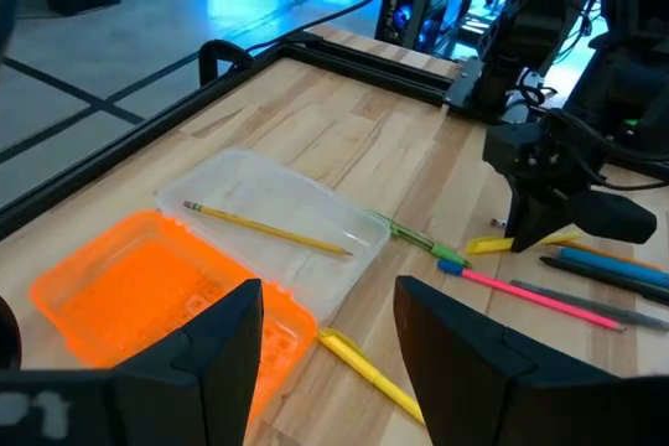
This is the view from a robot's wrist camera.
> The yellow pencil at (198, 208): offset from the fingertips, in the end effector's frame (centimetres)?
Left: 11.9 cm; down: 7.7 cm; forward: 32.6 cm
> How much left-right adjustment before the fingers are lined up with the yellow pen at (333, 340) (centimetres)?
Right: 2.1 cm
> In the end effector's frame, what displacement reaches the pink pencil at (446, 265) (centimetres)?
Right: 14.4 cm; down: 12.4 cm; forward: 28.0 cm
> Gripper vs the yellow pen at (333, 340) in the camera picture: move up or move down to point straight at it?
Down
